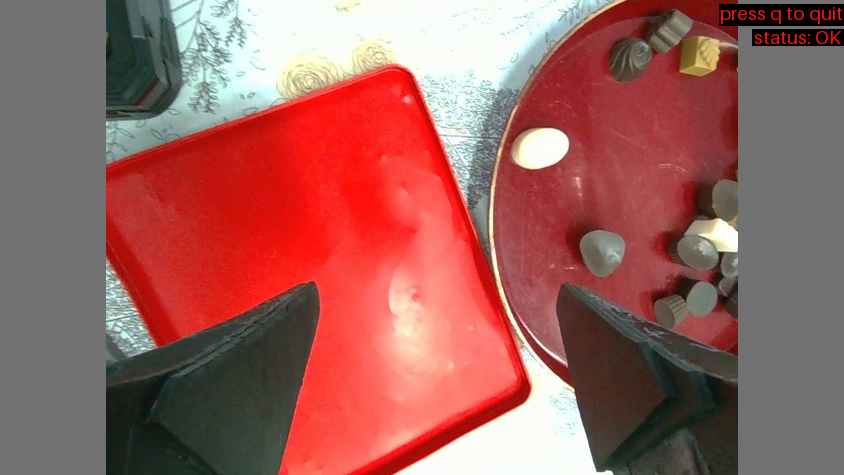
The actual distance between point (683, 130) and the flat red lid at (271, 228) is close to 30.4cm.
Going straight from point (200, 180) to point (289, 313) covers 16.8cm.
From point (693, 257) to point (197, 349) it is 33.0cm.
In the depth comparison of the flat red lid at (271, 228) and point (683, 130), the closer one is the flat red lid at (271, 228).
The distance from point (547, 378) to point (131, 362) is 28.9cm.
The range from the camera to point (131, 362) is 8.3cm.
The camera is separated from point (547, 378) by 31.6cm.
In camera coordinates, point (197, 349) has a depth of 8.8cm.
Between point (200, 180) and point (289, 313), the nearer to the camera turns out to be point (289, 313).
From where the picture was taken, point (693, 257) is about 30.5cm away.
